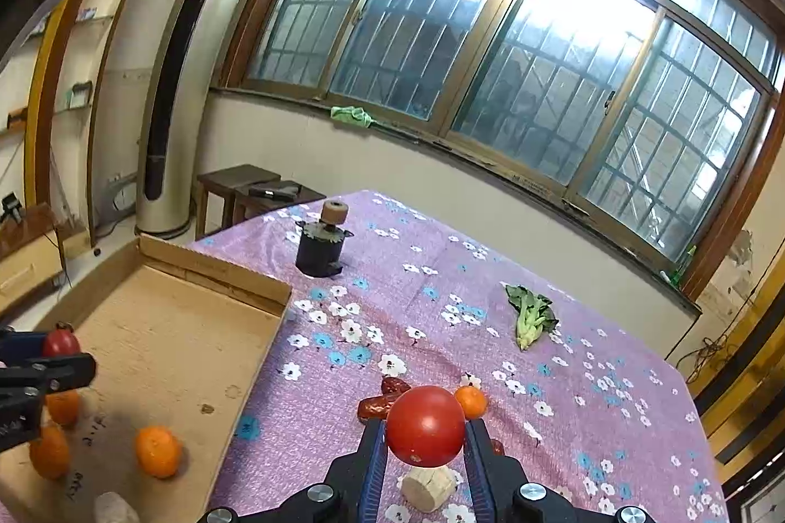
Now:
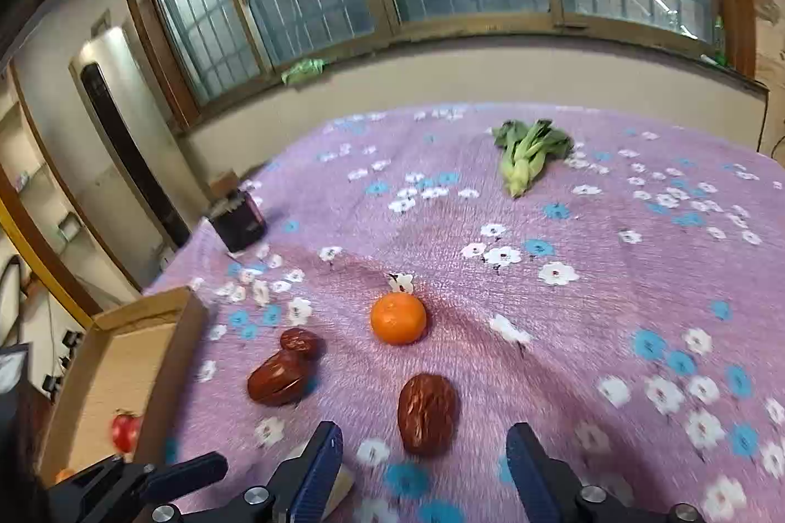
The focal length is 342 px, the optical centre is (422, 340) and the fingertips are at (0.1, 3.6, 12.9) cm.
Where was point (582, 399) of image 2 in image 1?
[560, 475]
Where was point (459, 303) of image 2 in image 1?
[503, 406]
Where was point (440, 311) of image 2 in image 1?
[490, 406]
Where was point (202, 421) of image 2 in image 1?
[290, 414]
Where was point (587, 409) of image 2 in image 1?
[562, 480]
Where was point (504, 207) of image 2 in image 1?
[516, 354]
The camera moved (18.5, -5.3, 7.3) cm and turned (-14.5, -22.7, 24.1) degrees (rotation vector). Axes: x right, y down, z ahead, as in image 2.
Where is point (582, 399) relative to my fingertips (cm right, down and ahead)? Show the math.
Same point in image 1: (560, 475)
Lens distortion: too large to triangulate
Depth by eye: about 15.3 cm
Right of the camera: about 7.8 cm
Down from the camera: about 2.9 cm
Offset = (right, down, depth) - fingertips = (7.8, 2.9, 15.3) - (0.1, 3.6, 12.9) = (7.7, -0.7, 2.4) cm
Between the fingers? no
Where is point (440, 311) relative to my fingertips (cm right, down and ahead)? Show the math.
Same point in image 1: (490, 406)
Lens distortion: small
With the camera's turn undone = (490, 406) rotated by (14.5, 22.7, -24.1) degrees = (655, 252)
Disparity in x = 655 - 440 = 215 px
Pixels from centre = 655 - 422 = 233 px
Depth = (focal length * move right - pixels from centre * move ahead) / disparity = (342 * 18.5 - 233 * 7.3) / 215 = (6327 - 1700.9) / 215 = 4626.1 / 215 = 21.5 cm
Right of the camera = (x - centre x) * depth / focal length = (440 - 422) * 21.5 / 342 = 1.1 cm
Down from the camera = (y - centre y) * depth / focal length = (311 - 340) * 21.5 / 342 = -1.8 cm
Offset = (right, down, depth) - fingertips = (1.1, -1.8, 21.5) - (0.1, 3.6, 12.9) = (1.0, -5.4, 8.6) cm
Between the fingers? no
